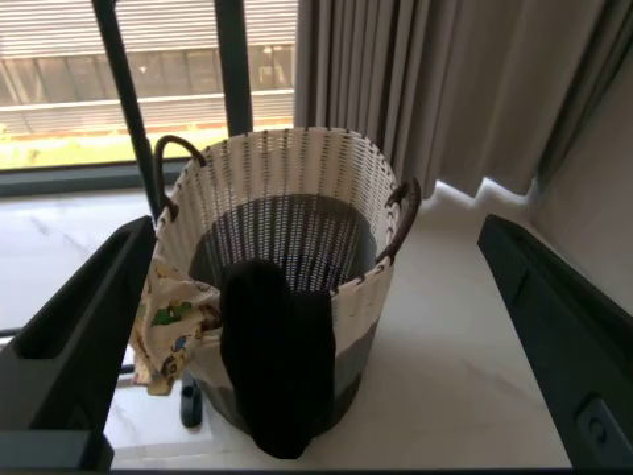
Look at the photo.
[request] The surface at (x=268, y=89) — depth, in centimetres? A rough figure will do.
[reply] roughly 111 centimetres
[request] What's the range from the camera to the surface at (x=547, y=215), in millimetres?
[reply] roughly 1171 millimetres
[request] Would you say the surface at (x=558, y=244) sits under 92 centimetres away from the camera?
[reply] no
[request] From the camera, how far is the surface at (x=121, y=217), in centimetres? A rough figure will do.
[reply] roughly 115 centimetres
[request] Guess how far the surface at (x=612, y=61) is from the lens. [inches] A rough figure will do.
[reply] roughly 39 inches
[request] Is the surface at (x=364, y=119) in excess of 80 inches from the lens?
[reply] no
